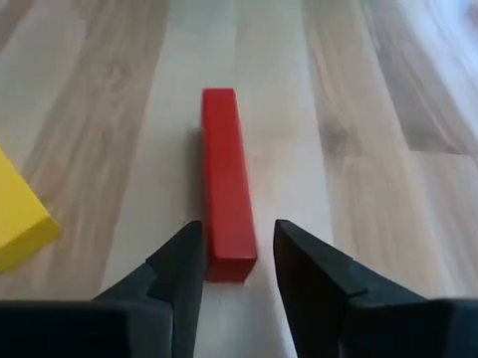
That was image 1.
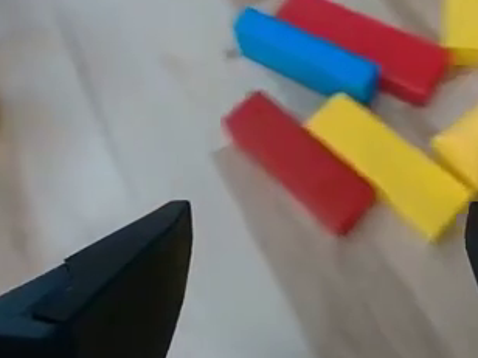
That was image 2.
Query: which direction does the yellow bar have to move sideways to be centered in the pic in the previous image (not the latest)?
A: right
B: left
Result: A
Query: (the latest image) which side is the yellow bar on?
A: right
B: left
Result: A
